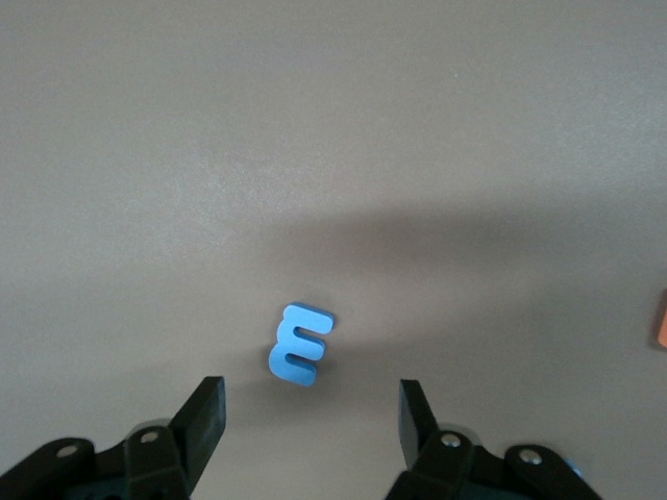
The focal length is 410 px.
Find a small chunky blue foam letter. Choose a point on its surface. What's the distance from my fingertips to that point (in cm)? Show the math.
Where the fingertips would meet: pixel (311, 407), depth ≈ 16.4 cm
Small chunky blue foam letter: pixel (299, 317), depth ≈ 19.5 cm
Forward = object depth - fingertip depth = 19.5 - 16.4 = 3.1 cm
Right of the fingertips ≈ -0.8 cm
Down from the fingertips ≈ -3.2 cm
Distance = sqrt(forward^2 + right^2 + down^2) = sqrt(3.1^2 + (-0.8)^2 + (-3.2)^2) = 4.5 cm
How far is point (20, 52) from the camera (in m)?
0.192
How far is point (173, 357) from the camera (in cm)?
20.4
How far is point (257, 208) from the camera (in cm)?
19.5
